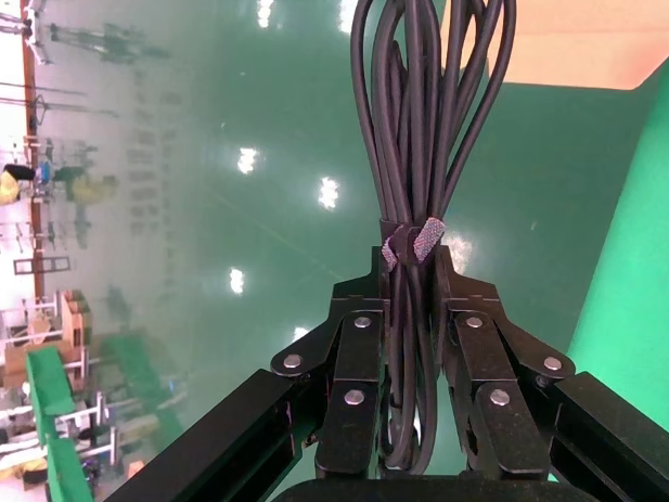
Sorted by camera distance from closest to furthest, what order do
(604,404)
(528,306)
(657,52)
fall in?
(604,404)
(657,52)
(528,306)

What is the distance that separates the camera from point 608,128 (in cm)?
39.9

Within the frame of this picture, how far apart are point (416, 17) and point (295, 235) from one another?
27.97 inches

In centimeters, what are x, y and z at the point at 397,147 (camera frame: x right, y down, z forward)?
(2.0, -3.2, 14.4)

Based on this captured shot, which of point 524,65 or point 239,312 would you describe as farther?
point 239,312

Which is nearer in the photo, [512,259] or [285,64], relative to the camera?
[512,259]

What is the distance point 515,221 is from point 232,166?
2.219 feet

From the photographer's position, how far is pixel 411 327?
15.1cm

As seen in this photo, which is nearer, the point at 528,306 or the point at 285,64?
the point at 528,306

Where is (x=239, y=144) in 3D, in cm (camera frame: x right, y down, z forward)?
(-18.8, -21.3, 97.1)

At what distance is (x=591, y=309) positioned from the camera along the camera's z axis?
16.92 inches

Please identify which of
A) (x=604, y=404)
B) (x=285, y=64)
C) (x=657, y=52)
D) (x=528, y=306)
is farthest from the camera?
(x=285, y=64)

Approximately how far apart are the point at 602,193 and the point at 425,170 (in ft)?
1.135

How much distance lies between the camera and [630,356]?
0.406m

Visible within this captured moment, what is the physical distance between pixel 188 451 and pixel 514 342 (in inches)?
2.97

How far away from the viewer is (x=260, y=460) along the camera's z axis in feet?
0.317

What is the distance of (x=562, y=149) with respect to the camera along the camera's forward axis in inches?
17.13

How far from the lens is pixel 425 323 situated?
0.494 ft

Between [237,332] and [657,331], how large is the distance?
874 mm

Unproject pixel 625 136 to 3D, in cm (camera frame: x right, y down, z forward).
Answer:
(25.5, -10.1, 38.9)

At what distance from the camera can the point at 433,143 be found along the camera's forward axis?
0.144 m

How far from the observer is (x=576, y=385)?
0.096 metres

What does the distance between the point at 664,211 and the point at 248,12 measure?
2.546 ft
